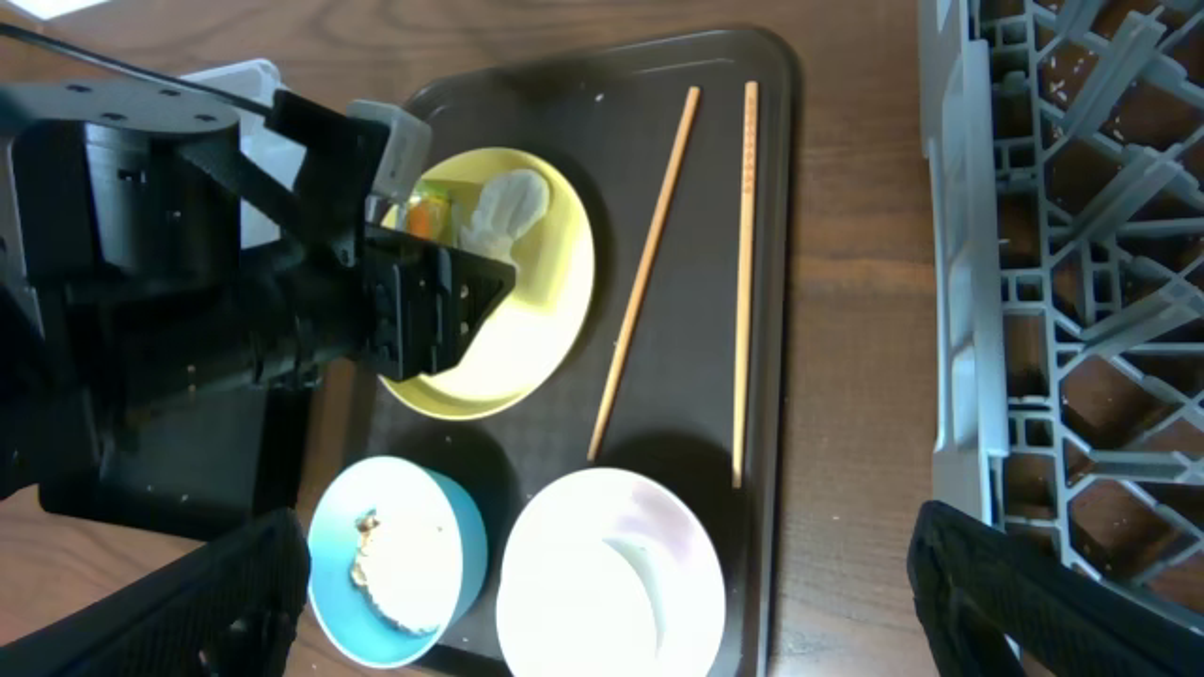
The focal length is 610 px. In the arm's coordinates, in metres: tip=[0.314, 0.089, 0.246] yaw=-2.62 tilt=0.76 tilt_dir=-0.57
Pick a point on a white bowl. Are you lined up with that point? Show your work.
White bowl: at (604, 506)
Spot straight below the gripper: (792, 501)
Offset right in the picture ≈ -0.091 m
Offset up in the picture ≈ -0.003 m
Picture right, in the arm's axes = (cos(yaw), sin(yaw)) = (cos(-2.62), sin(-2.62)) = (-0.867, -0.498)
Picture up, in the arm's axes = (-sin(yaw), cos(yaw)) = (0.498, -0.867)
Move = offset right × picture right + offset up × picture up = -0.091 × (-0.867, -0.498) + (-0.003) × (0.498, -0.867) = (0.077, 0.048) m
Goal = tip + move = (0.314, 0.089) + (0.077, 0.048) = (0.391, 0.137) m
Distance to move = √(0.077² + 0.048²) = 0.091 m
Lined up (within 0.02 m)? 0.091 ≥ 0.02, so no
